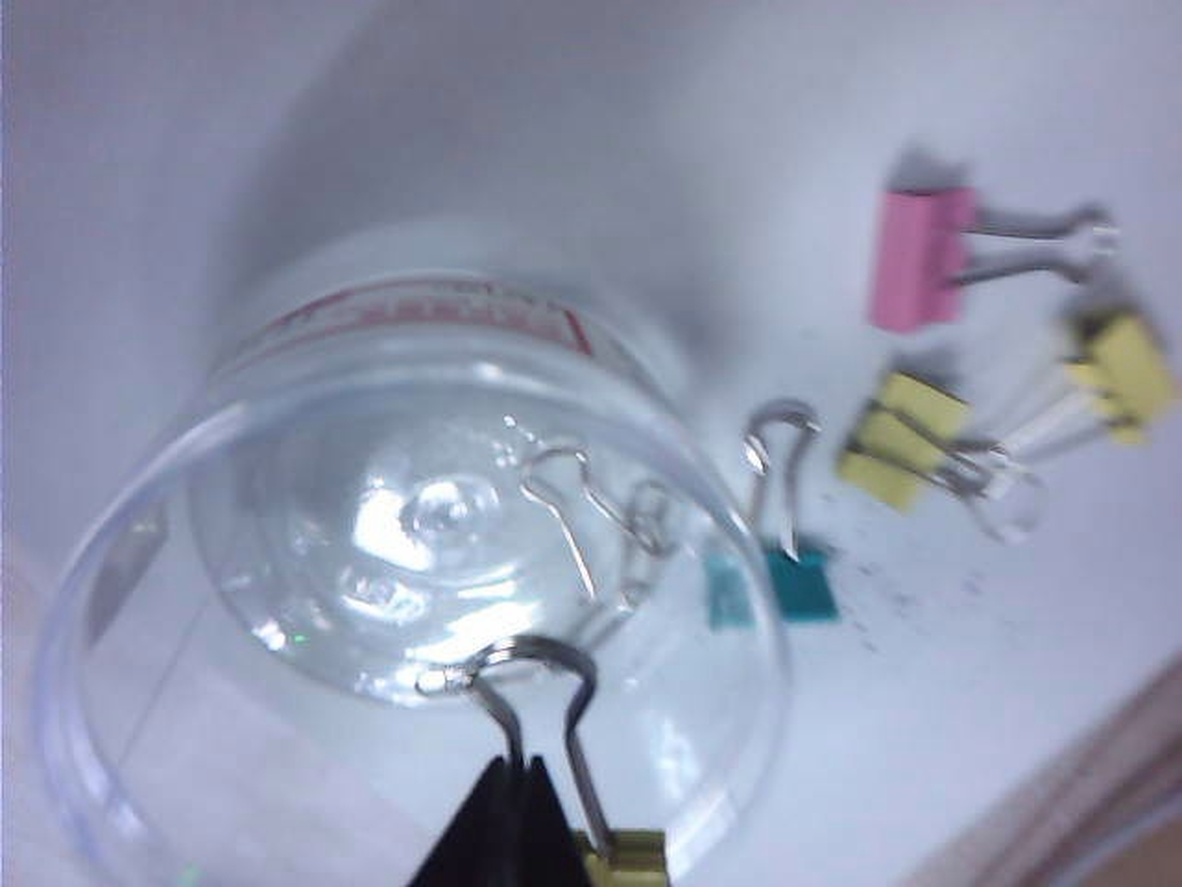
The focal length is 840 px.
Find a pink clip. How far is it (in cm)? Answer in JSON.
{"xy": [920, 250], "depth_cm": 16.3}
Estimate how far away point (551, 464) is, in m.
0.169
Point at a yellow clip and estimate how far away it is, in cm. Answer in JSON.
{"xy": [883, 435], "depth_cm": 17.6}
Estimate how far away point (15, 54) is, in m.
0.130
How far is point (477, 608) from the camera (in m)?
0.182
